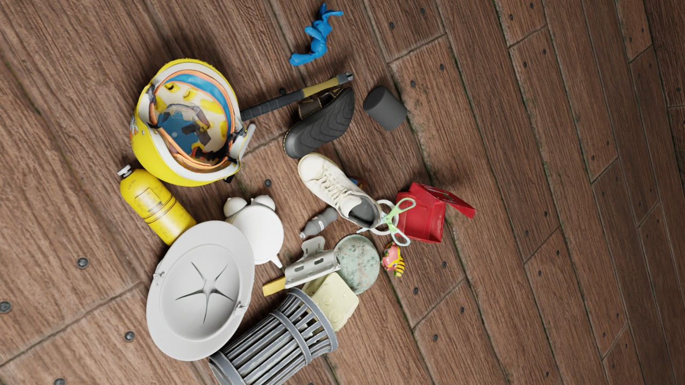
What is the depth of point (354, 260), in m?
1.216
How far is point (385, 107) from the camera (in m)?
1.230
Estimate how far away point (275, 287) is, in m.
1.106
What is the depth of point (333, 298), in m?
1.113
